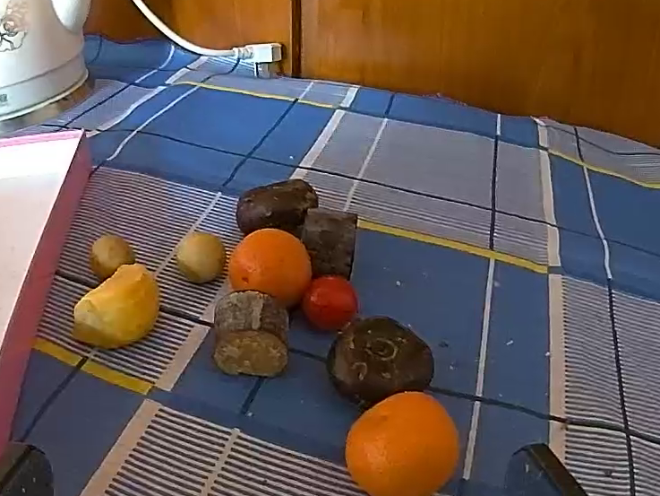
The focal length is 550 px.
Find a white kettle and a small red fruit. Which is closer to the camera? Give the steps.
White kettle: at (1, 43), depth ≈ 38.9 cm
Small red fruit: at (330, 300), depth ≈ 25.9 cm
Compare the depths: 25.9 < 38.9
Closer: small red fruit
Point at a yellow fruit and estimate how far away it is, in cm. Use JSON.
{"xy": [117, 305], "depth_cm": 24.1}
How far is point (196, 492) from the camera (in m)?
0.199
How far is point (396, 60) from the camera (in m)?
0.501
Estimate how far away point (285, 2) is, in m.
0.498
